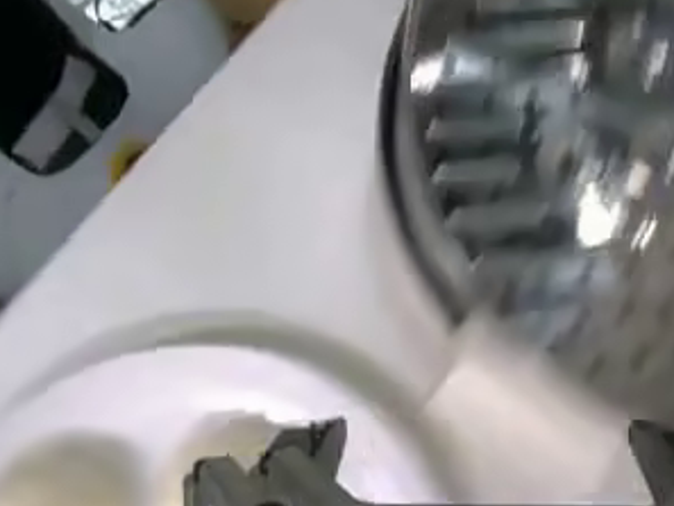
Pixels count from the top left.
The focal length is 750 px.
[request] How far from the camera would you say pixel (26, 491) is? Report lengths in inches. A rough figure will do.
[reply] It's roughly 17 inches from the lens.
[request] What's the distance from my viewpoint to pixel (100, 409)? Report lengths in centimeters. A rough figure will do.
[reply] The depth is 45 centimeters.
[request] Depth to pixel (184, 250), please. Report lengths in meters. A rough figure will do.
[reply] Roughly 0.50 meters from the viewpoint.
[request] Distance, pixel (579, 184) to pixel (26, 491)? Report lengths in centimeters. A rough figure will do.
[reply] Estimated: 34 centimeters.
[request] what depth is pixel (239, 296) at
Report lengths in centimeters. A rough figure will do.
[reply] Roughly 49 centimeters from the viewpoint.
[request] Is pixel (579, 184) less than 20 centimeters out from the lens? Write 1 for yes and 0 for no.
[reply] 0
